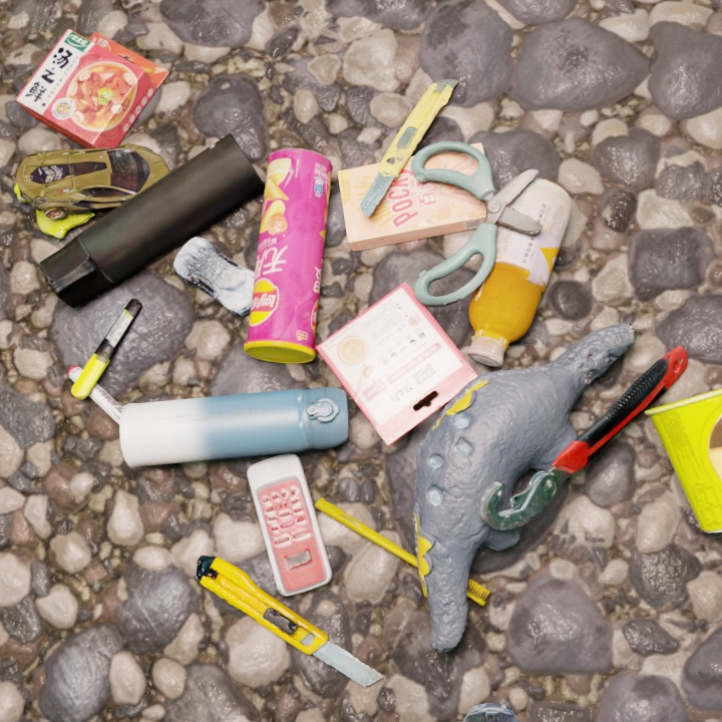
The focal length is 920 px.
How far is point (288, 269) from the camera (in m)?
0.91
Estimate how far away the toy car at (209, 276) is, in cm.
97.0
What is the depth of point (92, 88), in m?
1.01
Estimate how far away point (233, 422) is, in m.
0.87
